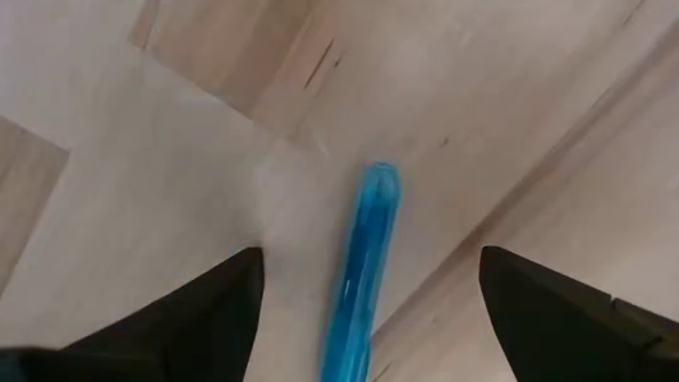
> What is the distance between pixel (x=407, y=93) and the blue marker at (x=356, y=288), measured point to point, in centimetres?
It comes to 5.2 cm.
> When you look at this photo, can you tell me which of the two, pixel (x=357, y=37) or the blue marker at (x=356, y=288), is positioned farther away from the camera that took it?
The blue marker at (x=356, y=288) is deeper.
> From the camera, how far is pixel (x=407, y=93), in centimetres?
Roughly 9.5 cm from the viewpoint.
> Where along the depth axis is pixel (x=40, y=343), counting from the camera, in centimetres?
I'd say 11.8 cm.
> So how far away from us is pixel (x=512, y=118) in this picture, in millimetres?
100 mm.
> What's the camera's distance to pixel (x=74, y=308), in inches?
Its depth is about 4.5 in.
